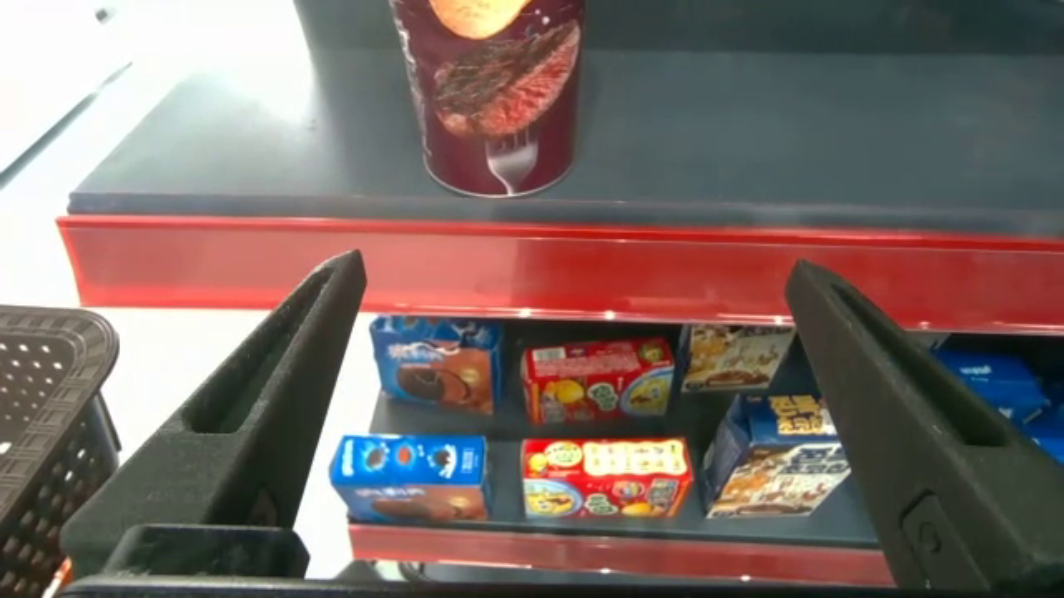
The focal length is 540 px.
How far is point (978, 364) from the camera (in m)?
0.46
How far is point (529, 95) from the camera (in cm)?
18.4
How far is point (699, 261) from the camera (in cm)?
20.9
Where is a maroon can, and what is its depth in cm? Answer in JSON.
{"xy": [489, 49], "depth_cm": 17.1}
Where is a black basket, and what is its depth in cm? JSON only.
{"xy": [57, 341], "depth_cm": 37.8}
